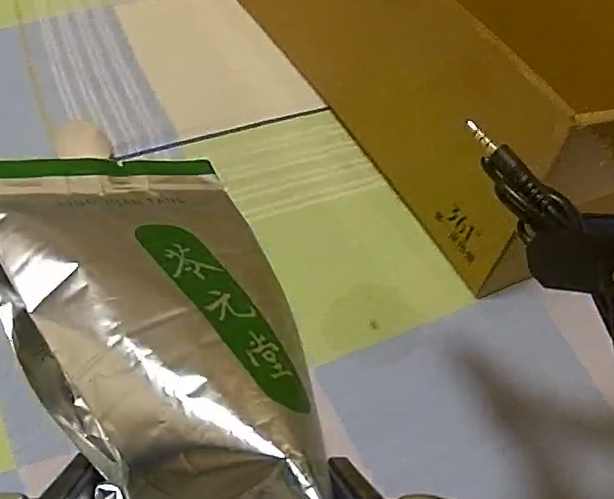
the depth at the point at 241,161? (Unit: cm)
41.4 cm

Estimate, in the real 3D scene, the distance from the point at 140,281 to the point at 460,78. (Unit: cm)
24.0 cm

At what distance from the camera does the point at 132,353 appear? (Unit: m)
0.131 m

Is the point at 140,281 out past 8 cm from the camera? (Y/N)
Y

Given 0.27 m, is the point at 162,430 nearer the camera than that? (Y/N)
Y

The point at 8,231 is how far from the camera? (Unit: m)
0.141 m

